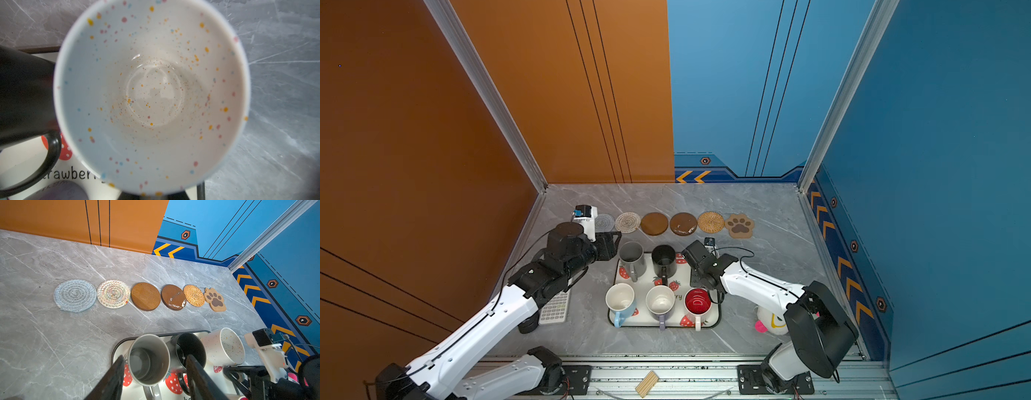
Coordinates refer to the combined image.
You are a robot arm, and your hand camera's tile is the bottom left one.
- the tan rattan round at (194, 294) L-R distance from jaws: 17.4 centimeters right.
- the tan rattan round at (194, 294) z-depth: 49.7 centimeters.
- the scuffed brown wooden disc at (174, 299) depth along approach from the fingertips: 32.7 centimeters.
- the black handled mug at (188, 347) distance (gripper tips): 25.0 centimeters.
- sideways alignment to the cream woven round at (113, 293): 13.5 centimeters left.
- the tall grey handled mug at (149, 359) side relative to gripper (left/right): Left.
